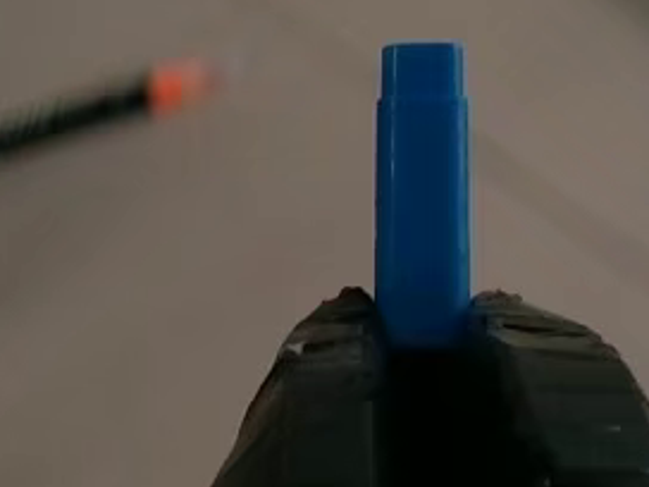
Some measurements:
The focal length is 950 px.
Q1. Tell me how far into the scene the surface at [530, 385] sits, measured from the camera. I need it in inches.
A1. 3 inches.

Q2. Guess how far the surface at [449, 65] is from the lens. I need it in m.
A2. 0.10 metres.

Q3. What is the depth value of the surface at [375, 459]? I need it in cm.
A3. 6 centimetres.

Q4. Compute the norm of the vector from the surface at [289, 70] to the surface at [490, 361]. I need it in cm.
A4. 25 centimetres.

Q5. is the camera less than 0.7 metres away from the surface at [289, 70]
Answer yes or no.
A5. Yes.

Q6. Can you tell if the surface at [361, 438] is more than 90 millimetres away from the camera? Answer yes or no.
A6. No.

